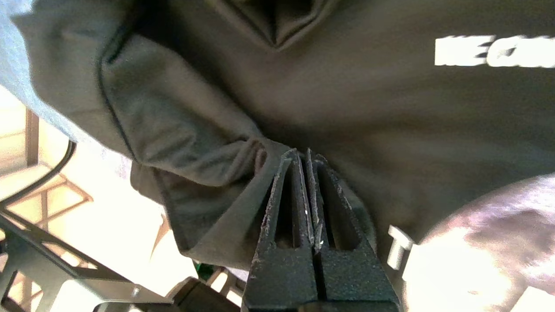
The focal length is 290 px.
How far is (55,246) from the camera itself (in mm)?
351

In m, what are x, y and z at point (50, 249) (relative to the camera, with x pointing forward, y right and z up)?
(0.348, -0.278, -0.114)

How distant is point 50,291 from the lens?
34.3cm

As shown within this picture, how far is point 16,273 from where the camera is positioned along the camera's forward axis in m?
0.35

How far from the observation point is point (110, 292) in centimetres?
34.5

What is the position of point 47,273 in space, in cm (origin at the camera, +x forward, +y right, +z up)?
(34.4, -28.0, -14.3)

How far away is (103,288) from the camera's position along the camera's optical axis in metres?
0.34

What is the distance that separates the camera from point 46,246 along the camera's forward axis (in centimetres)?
34.8

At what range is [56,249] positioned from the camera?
1.148ft

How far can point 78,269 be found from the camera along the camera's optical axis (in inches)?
13.73
